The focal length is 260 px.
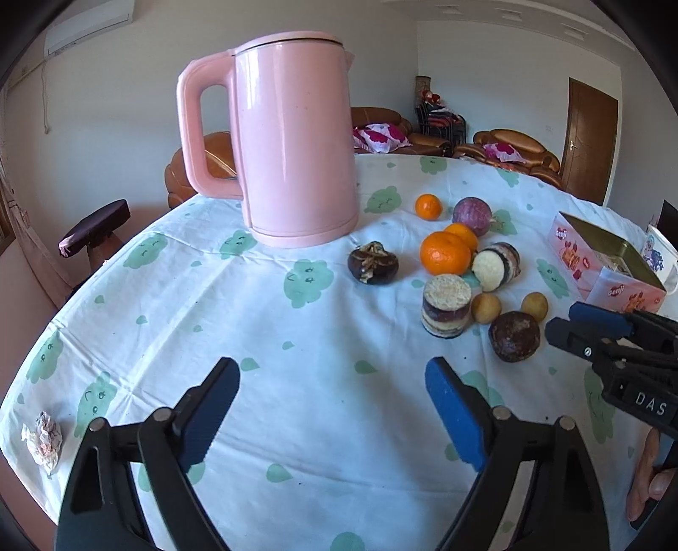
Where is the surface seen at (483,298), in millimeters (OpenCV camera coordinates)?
(114, 6, 171)

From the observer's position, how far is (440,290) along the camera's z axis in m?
0.17

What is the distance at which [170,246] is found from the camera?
0.875 feet

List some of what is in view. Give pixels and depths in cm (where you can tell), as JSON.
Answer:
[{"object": "crumpled wrapper", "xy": [43, 436]}, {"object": "pink kettle", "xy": [293, 148], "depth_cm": 22.1}]

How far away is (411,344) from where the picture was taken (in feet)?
0.56

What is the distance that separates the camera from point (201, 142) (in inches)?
8.36

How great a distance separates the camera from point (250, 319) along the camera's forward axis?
198 mm

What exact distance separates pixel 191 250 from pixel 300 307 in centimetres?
16.9

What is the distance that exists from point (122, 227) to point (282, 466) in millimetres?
2287

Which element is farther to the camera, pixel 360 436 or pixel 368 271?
pixel 368 271

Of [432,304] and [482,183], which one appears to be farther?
[482,183]

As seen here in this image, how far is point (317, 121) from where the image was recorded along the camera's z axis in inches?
8.42

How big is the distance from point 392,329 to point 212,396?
0.443ft

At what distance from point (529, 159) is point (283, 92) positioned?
12.600ft

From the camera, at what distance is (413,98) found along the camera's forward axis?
330.3cm

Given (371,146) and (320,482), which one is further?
(371,146)

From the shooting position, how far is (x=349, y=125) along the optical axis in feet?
0.82

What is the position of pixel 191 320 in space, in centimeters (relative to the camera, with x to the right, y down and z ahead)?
(-11.9, 2.6, 19.8)
